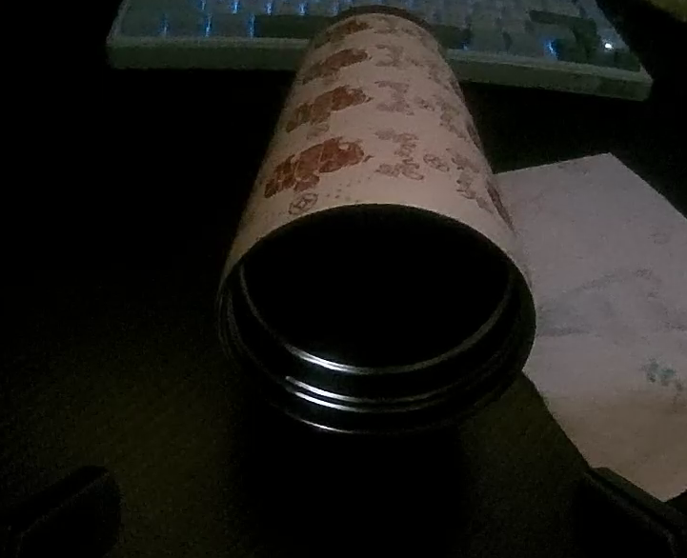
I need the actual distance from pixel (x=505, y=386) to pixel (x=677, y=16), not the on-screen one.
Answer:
about 47.7 centimetres
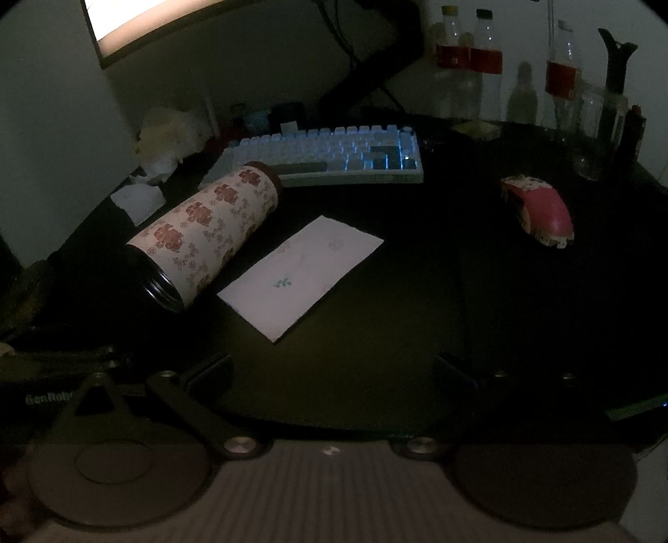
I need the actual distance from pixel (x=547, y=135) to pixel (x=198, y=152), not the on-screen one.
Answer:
about 70.7 centimetres
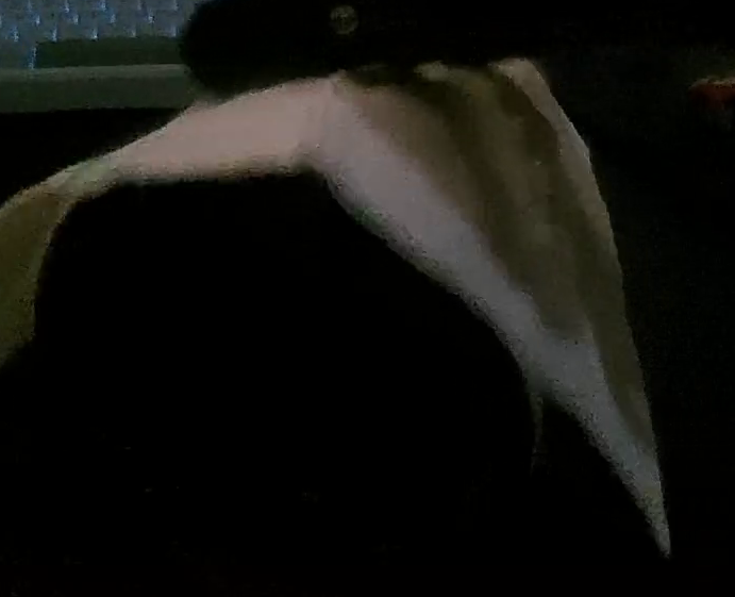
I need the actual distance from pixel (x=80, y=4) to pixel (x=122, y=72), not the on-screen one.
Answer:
about 7.8 centimetres
